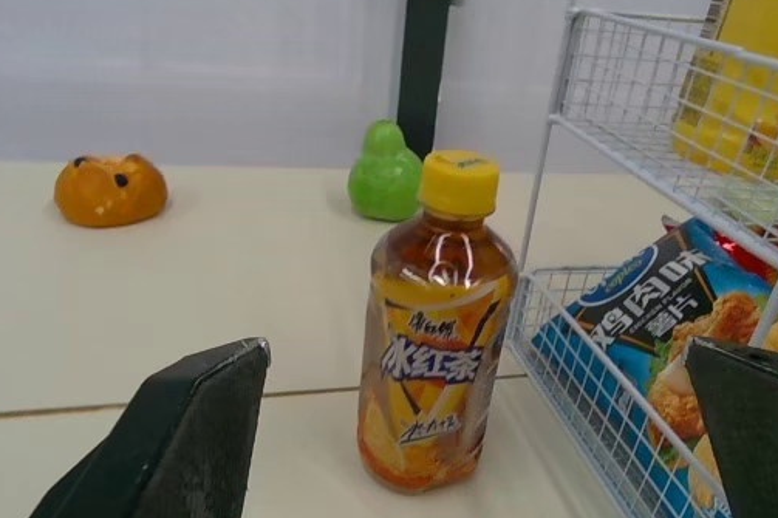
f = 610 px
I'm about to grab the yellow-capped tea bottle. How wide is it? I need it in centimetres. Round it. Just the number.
6
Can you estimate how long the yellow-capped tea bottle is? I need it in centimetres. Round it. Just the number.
16
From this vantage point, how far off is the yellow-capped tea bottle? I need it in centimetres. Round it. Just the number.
25
